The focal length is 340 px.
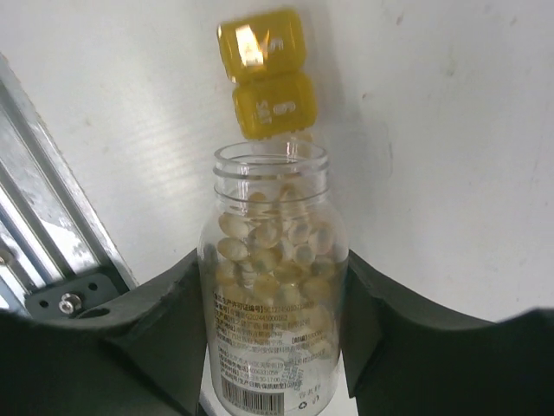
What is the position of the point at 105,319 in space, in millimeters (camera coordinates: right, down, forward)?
(-35, 22, 67)

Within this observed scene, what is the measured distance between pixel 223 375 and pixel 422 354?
0.075 m

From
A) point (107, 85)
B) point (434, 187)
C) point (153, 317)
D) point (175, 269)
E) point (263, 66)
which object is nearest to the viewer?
point (153, 317)

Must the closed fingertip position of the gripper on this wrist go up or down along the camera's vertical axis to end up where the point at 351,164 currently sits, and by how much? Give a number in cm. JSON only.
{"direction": "up", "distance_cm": 4.6}

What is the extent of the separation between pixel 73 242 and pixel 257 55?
0.174 meters

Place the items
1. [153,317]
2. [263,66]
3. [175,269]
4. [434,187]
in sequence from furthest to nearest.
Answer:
[434,187], [263,66], [175,269], [153,317]

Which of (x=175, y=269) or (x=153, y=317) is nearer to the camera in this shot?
(x=153, y=317)

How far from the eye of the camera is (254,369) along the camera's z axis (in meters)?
0.105

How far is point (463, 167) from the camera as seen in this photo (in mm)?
210

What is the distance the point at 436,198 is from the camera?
21.7cm

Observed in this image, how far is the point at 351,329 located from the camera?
113 millimetres

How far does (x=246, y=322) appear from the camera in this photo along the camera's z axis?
100 mm

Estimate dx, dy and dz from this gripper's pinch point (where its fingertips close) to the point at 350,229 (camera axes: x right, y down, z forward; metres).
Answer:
(0.049, -0.005, 0.074)

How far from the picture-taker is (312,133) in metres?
0.202

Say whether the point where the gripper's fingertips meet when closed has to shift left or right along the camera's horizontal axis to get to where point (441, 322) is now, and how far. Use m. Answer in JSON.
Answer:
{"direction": "right", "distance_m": 0.033}

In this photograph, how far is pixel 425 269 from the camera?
9.21 inches

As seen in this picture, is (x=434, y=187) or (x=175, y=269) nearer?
(x=175, y=269)

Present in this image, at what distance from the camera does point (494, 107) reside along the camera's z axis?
19.8 centimetres

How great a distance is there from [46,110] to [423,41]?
0.220 m

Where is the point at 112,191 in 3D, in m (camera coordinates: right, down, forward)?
(-0.106, -0.012, 0.213)

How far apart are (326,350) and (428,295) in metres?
0.162

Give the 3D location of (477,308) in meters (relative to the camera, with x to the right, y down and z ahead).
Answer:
(0.146, 0.072, 0.245)

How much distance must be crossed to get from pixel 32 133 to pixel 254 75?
143 mm

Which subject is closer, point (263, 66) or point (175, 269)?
point (175, 269)

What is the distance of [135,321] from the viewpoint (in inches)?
2.61

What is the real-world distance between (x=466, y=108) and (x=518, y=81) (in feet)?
0.105

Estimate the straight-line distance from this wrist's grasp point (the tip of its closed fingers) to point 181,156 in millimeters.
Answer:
96
